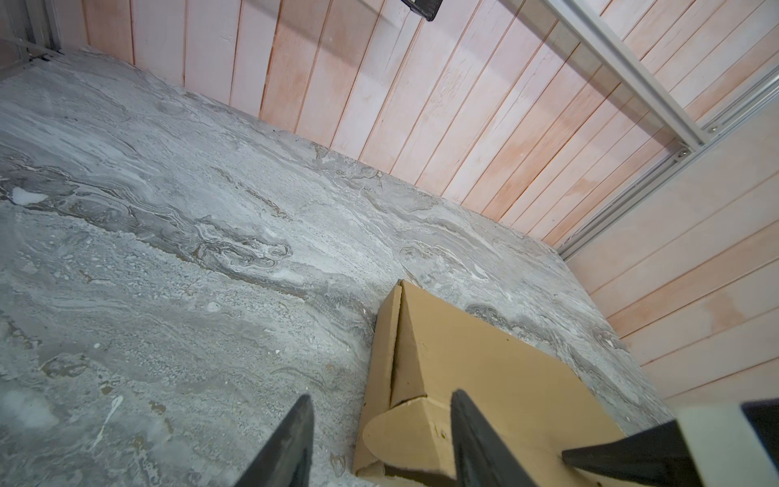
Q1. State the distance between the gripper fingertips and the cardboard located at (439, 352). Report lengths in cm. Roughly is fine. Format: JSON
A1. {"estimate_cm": 16}

